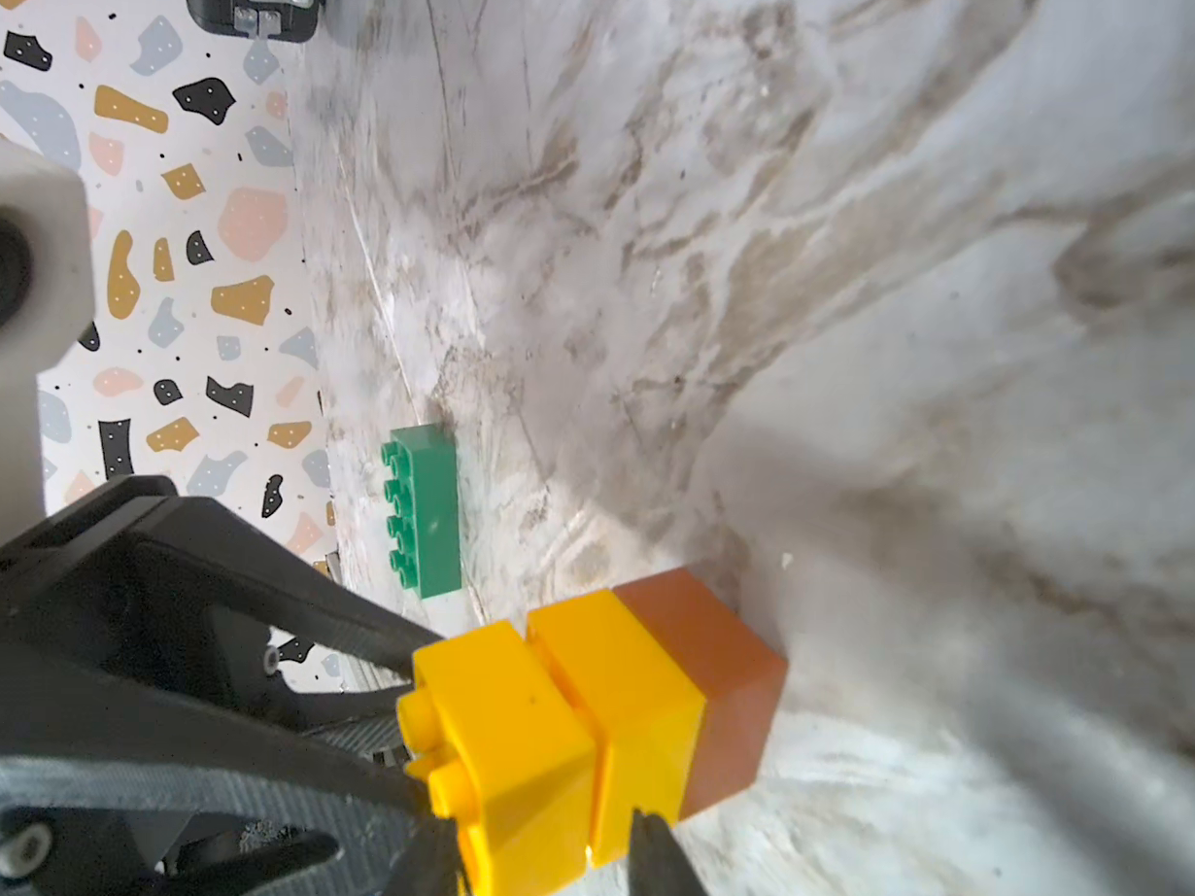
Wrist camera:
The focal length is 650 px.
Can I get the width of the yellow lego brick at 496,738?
About 2.5 centimetres.

